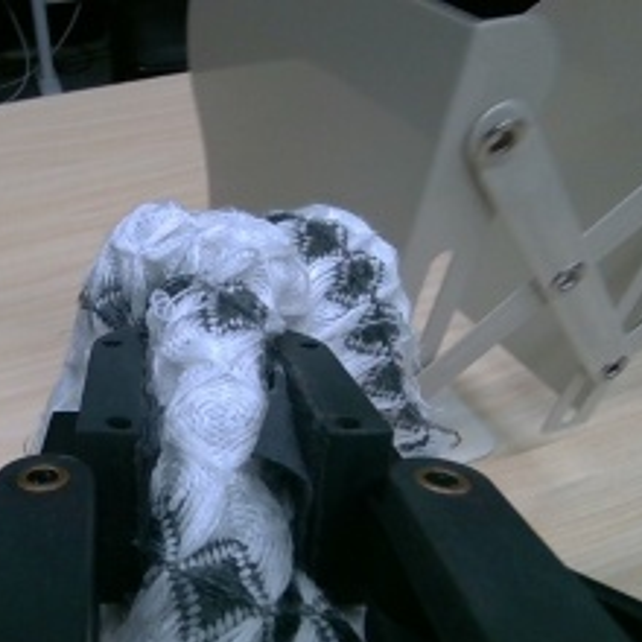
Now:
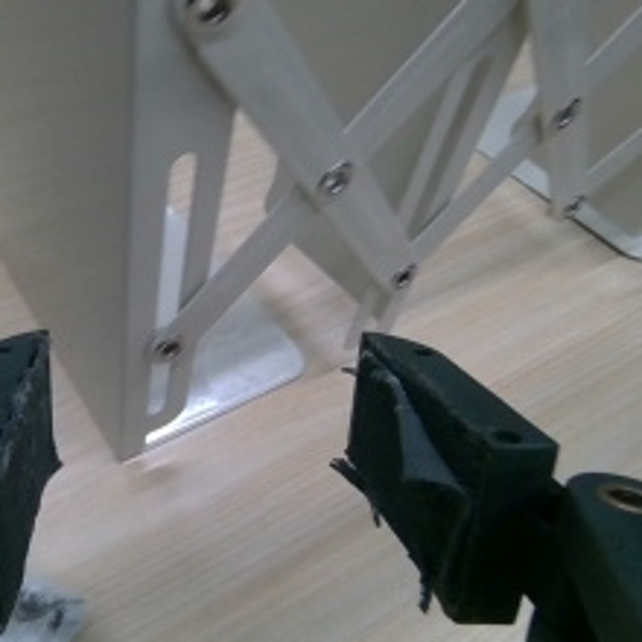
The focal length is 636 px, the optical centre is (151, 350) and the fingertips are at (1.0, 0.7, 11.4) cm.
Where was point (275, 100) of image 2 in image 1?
[531, 211]
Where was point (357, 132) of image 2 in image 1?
[594, 237]
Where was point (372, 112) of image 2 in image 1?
[610, 221]
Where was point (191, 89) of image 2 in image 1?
[464, 202]
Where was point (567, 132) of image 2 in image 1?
out of view
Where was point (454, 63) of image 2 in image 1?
out of view
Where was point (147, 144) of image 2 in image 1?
[418, 241]
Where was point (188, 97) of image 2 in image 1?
[460, 208]
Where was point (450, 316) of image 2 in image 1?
out of view
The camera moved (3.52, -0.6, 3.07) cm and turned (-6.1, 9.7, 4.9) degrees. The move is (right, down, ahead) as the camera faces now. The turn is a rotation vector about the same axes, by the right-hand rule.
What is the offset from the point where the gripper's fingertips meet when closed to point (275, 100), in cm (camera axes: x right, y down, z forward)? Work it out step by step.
Match in image 1: (531, 211)
Lens distortion: small
Without the rotation = (531, 211) rotated by (6.1, -9.7, -4.9) degrees = (391, 126)
Parallax in x = 391 - 275 = 116 px
Pixels from centre = 391 - 151 = 240 px
Depth = (focal length * move right - pixels from centre * move ahead) / parallax = (636 * 3.52 - 240 * 3.07) / 116 = (2238.72 - 736.8) / 116 = 1501.92 / 116 = 12.9 cm
Right of the camera = (x - centre x) * depth / focal length = (275 - 151) * 12.9 / 636 = 2.5 cm
Down from the camera = (y - centre y) * depth / focal length = (100 - 350) * 12.9 / 636 = -5.1 cm
From the fingertips = (right, down, depth) - fingertips = (2.5, -5.1, 12.9) - (1.0, 0.7, 11.4) = (1.5, -5.8, 1.5) cm
Would closing now pinch that exact spot? no
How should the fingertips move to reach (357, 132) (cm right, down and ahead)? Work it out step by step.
Match in image 1: (594, 237)
Lens distortion: small
Without the rotation = (594, 237) rotated by (6.1, -9.7, -4.9) degrees = (446, 149)
Parallax in x = 446 - 357 = 89 px
Pixels from centre = 446 - 151 = 295 px
Depth = (focal length * move right - pixels from centre * move ahead) / parallax = (636 * 3.52 - 295 * 3.07) / 89 = (2238.72 - 905.65) / 89 = 1333.07 / 89 = 15.0 cm
Right of the camera = (x - centre x) * depth / focal length = (357 - 151) * 15.0 / 636 = 4.9 cm
Down from the camera = (y - centre y) * depth / focal length = (132 - 350) * 15.0 / 636 = -5.1 cm
From the fingertips = (right, down, depth) - fingertips = (4.9, -5.1, 15.0) - (1.0, 0.7, 11.4) = (3.9, -5.8, 3.6) cm
Would closing now pinch that exact spot? no
